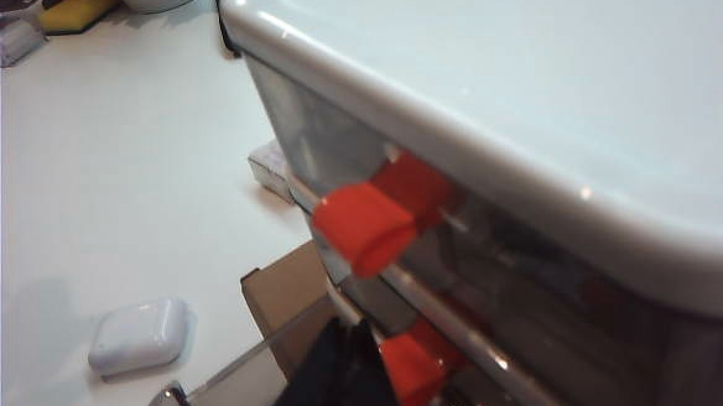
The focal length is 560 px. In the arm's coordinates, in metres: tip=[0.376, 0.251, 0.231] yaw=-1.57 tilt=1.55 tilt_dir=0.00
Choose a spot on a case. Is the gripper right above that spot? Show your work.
Case: at (140, 336)
Going straight down, the gripper lands: below the picture
Gap right in the picture: about -0.178 m
Gap up in the picture: about 0.154 m
Picture right, in the arm's axes = (cos(yaw), sin(yaw)) = (cos(-1.57), sin(-1.57)) = (0.001, -1.000)
Picture up, in the arm's axes = (-sin(yaw), cos(yaw)) = (1.000, 0.001)
Move = gap right * picture right + gap up * picture up = -0.178 * (0.001, -1.000) + 0.154 * (1.000, 0.001) = (0.154, 0.178) m
Target = tip + move = (0.376, 0.251) + (0.154, 0.178) = (0.530, 0.429) m
Distance to move = sqrt(0.154^2 + 0.178^2) = 0.235 m
Lined up (within 0.02 m)? 0.235 >= 0.02, so no
